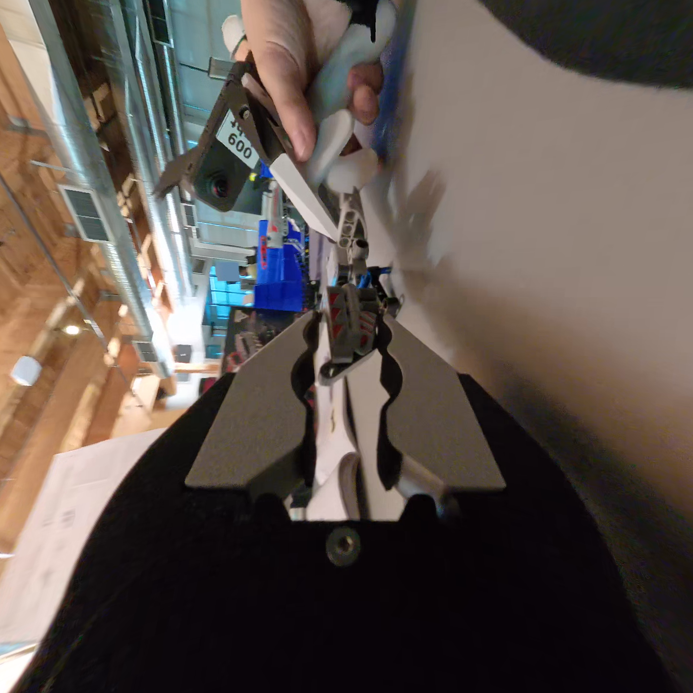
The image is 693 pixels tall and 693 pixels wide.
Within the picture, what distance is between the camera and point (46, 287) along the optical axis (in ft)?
11.317

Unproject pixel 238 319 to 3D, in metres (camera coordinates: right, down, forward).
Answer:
(-0.187, -0.046, 0.500)

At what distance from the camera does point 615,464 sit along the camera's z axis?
73 mm

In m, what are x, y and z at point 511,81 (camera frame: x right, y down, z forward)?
(0.062, -0.100, 0.110)

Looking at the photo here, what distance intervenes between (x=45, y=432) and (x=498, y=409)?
5.190 m

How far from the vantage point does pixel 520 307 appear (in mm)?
102

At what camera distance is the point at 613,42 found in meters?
0.061

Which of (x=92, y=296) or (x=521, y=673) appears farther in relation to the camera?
(x=92, y=296)

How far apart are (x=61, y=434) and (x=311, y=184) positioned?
16.561 ft

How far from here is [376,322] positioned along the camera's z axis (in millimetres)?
127

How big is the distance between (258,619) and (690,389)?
0.092 metres

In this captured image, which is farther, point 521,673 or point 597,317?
point 597,317

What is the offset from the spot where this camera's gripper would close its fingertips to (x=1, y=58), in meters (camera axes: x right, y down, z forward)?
(-3.128, -2.599, 2.487)

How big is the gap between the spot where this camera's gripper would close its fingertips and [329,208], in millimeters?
102

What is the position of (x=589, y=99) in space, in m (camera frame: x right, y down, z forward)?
(0.069, -0.070, 0.083)

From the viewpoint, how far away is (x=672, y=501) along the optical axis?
0.063 meters

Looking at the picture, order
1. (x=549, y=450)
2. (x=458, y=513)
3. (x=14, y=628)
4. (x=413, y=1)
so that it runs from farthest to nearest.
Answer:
1. (x=14, y=628)
2. (x=413, y=1)
3. (x=549, y=450)
4. (x=458, y=513)

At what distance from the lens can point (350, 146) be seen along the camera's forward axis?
219mm

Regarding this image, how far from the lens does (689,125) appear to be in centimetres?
6.3

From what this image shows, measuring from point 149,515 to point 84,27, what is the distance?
19.996ft

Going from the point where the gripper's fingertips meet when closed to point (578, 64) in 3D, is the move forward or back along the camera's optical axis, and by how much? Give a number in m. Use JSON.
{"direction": "back", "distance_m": 0.082}

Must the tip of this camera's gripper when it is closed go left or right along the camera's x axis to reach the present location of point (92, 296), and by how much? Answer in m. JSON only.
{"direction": "left", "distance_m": 4.069}

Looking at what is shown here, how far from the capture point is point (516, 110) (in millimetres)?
107

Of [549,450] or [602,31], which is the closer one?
[602,31]

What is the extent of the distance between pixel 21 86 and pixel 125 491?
15.982ft

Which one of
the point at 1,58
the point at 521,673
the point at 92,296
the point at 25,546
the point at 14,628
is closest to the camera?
the point at 521,673

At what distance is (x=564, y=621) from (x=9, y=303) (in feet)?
16.041
